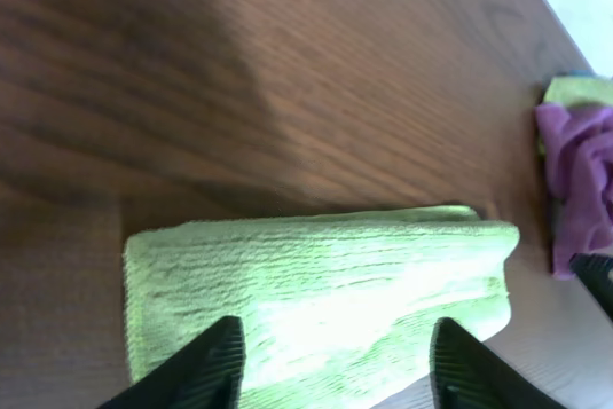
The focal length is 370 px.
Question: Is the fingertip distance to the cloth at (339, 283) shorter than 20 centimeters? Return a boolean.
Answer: true

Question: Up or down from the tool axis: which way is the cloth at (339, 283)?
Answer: down

